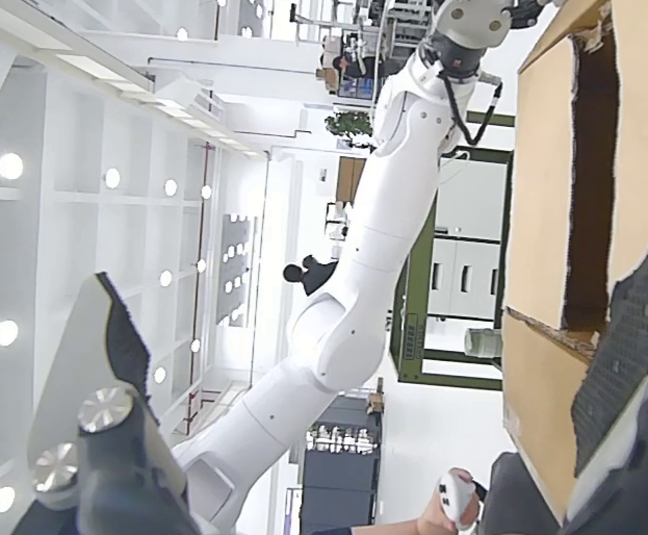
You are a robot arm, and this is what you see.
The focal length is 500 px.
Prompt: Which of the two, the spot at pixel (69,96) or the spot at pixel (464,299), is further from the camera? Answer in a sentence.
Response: Ranking the spot at pixel (69,96) and the spot at pixel (464,299) by depth, the farther comes out as the spot at pixel (69,96).

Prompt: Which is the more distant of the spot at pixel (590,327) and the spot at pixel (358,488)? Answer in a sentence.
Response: Of the two, the spot at pixel (590,327) and the spot at pixel (358,488), the farther is the spot at pixel (358,488).

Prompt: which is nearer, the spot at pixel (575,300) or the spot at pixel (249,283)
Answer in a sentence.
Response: Of the spot at pixel (249,283) and the spot at pixel (575,300), the one nearer the lens is the spot at pixel (575,300).

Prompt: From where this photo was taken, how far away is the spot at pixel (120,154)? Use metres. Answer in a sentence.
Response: Seen from the camera, the spot at pixel (120,154) lies at a depth of 5.45 m.

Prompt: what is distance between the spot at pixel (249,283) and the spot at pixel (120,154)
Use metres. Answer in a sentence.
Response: The spot at pixel (120,154) lies at a distance from the spot at pixel (249,283) of about 2.35 m.

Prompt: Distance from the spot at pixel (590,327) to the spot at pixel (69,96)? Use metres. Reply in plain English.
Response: Straight-line distance, the spot at pixel (69,96) to the spot at pixel (590,327): 5.35 m.

